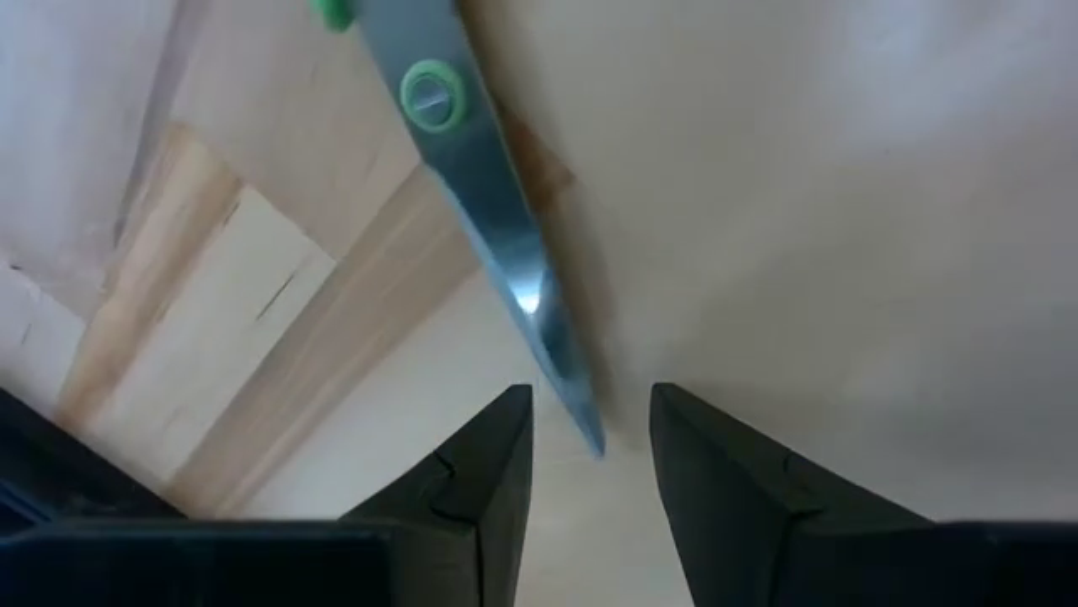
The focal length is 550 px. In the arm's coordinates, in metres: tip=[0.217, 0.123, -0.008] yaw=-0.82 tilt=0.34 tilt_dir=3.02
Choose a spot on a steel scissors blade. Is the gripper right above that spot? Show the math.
Steel scissors blade: pixel (507, 253)
Spot straight below the gripper: (595, 400)
Error right in the image ~ -0.017 m
Error up in the image ~ 0.032 m
Image right, in the arm's axes = (cos(yaw), sin(yaw)) = (cos(-0.82), sin(-0.82)) = (0.682, -0.731)
Image up, in the arm's axes = (-sin(yaw), cos(yaw)) = (0.731, 0.682)
Move = error right * image right + error up * image up = -0.017 * (0.682, -0.731) + 0.032 * (0.731, 0.682) = (0.012, 0.034) m
Goal = tip + move = (0.217, 0.123) + (0.012, 0.034) = (0.229, 0.157) m
Distance to move = sqrt(0.012**2 + 0.034**2) = 0.036 m
Lined up (within 0.02 m)? 0.036 >= 0.02, so no
